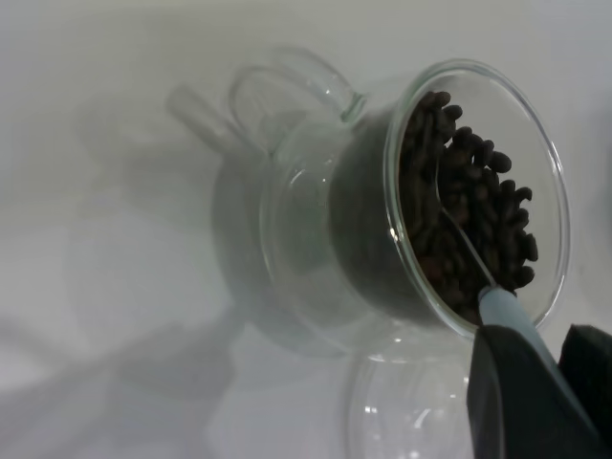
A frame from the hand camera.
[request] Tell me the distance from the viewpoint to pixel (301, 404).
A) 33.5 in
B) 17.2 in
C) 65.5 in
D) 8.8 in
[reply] D
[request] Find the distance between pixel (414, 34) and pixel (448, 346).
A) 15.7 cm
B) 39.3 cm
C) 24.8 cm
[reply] A
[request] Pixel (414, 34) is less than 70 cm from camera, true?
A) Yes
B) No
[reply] A
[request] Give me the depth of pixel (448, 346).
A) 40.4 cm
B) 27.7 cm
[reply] B
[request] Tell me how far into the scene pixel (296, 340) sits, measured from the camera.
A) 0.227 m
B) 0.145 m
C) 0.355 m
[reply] A
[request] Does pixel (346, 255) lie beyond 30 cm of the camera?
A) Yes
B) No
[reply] B
